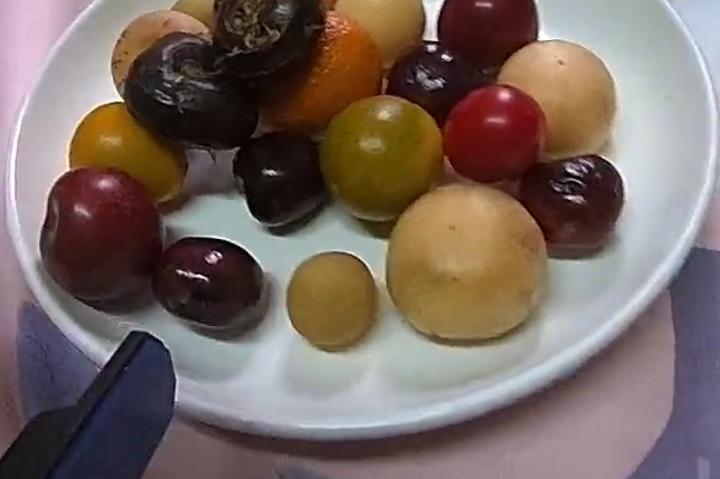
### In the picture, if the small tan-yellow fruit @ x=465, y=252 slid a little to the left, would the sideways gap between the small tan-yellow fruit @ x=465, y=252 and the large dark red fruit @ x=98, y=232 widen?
No.

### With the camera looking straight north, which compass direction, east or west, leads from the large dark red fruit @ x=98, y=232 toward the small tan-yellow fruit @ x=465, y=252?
East.

